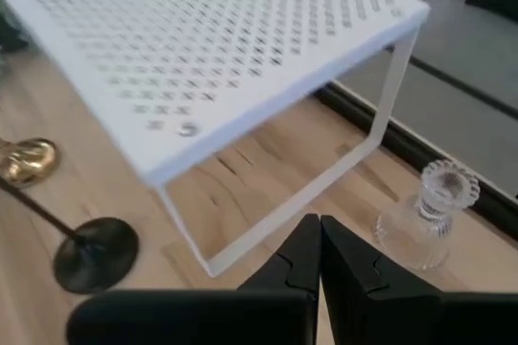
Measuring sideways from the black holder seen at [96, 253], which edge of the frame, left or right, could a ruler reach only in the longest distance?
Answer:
right
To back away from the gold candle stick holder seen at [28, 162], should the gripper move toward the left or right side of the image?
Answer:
right
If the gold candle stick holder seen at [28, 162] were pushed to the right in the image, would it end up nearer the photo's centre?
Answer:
yes
